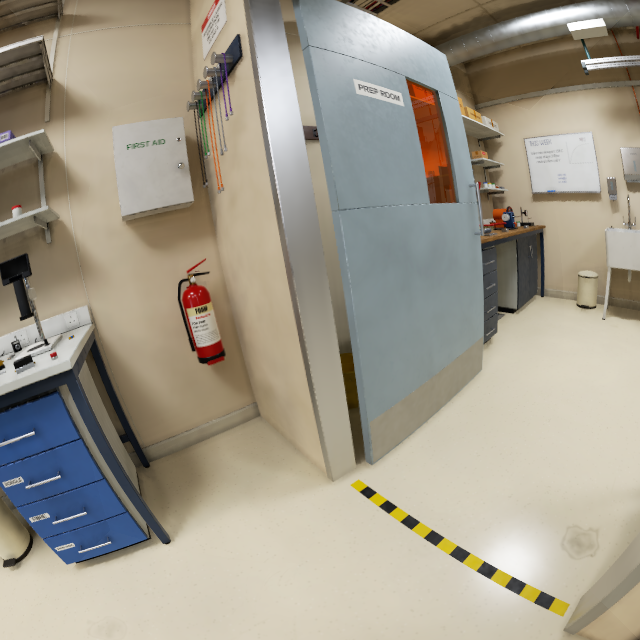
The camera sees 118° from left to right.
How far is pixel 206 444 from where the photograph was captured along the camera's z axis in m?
1.633

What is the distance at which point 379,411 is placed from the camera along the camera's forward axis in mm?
1262

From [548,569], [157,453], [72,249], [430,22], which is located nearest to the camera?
[548,569]

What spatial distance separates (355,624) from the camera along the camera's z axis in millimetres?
604

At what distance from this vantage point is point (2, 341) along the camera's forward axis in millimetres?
933

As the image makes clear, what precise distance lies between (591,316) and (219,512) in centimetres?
345.9

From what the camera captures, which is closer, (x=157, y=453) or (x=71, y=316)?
(x=71, y=316)

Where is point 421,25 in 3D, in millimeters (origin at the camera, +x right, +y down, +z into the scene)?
(1015, -2945, 1987)

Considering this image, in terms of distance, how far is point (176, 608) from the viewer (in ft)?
2.151

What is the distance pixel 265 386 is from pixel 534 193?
11.398 ft

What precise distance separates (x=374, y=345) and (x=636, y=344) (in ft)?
7.844

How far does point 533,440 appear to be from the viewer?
1.171m

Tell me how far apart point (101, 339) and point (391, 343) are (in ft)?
4.556

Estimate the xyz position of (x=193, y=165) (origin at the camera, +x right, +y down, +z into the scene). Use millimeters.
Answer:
(-673, -823, 1419)

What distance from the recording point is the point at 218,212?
4.719 feet

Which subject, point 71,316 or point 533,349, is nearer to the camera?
point 71,316

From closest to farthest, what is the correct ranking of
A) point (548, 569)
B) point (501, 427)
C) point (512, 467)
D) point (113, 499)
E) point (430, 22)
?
point (548, 569), point (113, 499), point (512, 467), point (501, 427), point (430, 22)

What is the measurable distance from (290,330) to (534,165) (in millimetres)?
3495

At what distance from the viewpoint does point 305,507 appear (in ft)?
3.698

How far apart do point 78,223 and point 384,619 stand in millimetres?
1997

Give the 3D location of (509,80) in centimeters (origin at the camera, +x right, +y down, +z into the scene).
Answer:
(225.0, -284.4, 241.5)

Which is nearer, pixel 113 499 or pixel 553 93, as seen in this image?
pixel 113 499

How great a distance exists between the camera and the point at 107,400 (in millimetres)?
1334
